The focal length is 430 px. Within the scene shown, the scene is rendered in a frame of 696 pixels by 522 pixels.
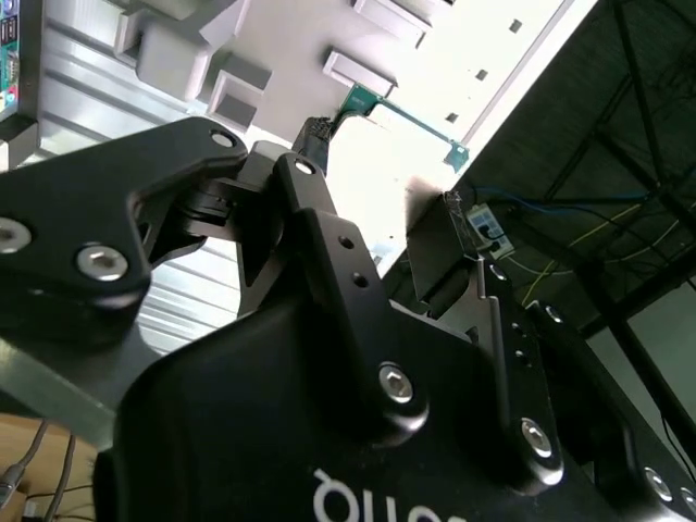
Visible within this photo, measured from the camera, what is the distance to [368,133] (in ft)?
0.45

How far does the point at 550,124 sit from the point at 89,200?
4.388 ft

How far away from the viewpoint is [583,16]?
0.31 meters

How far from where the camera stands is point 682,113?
117.8 centimetres

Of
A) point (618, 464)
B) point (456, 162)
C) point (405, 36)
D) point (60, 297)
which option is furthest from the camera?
point (405, 36)

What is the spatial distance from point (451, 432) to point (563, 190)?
1.42 metres

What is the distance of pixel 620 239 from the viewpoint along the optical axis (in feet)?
4.70

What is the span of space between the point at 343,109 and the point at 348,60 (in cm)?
20.7

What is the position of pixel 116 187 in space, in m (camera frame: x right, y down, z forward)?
(-0.041, -0.013, 0.076)

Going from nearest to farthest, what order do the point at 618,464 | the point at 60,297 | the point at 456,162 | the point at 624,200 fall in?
the point at 60,297 → the point at 618,464 → the point at 456,162 → the point at 624,200

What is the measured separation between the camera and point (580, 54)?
108.0 centimetres

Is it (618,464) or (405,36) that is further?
(405,36)

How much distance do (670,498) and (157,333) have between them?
1.837 feet

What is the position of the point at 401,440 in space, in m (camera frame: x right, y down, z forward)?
(0.009, 0.028, 0.065)

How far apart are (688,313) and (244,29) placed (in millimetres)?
1370

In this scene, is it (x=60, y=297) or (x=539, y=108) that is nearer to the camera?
(x=60, y=297)

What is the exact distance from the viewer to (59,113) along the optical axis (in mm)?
364

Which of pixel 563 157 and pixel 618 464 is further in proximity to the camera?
pixel 563 157

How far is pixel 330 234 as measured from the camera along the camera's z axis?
8.9cm

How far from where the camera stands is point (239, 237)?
0.11 meters

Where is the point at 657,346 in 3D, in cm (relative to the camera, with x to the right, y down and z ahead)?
(88.4, 24.6, 120.8)

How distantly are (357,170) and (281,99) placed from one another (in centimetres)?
23.4

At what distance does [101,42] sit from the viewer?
328 mm
